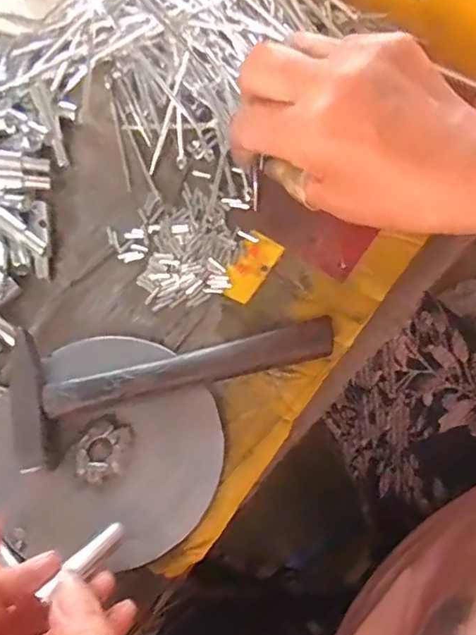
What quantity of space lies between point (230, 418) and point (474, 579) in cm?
16.5

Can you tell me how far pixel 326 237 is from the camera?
349 mm

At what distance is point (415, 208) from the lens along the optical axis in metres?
0.289

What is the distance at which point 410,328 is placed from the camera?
1.515ft

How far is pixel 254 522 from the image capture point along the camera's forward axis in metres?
0.808

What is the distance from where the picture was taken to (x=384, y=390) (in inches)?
18.16

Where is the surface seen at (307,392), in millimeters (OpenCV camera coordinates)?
(40, 44, 313)

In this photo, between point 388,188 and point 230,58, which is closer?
point 388,188

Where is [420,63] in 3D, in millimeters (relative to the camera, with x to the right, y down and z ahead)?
(89, -120, 283)

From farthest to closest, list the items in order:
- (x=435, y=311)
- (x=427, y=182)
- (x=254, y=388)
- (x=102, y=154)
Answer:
(x=435, y=311), (x=102, y=154), (x=254, y=388), (x=427, y=182)

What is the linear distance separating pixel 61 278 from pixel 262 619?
30.5cm

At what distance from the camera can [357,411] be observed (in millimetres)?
475

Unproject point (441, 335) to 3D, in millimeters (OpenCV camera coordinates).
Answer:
(173, 17, 465)

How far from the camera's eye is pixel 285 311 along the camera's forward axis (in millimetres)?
335

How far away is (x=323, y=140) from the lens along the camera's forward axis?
0.281 m

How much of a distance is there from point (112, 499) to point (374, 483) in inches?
10.55

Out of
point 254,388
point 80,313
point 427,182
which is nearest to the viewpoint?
point 427,182

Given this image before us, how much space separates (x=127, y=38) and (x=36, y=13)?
4.16 inches

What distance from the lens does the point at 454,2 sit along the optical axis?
357mm

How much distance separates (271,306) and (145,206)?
104 millimetres

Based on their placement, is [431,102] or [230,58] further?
[230,58]

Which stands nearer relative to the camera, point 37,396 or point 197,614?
point 37,396
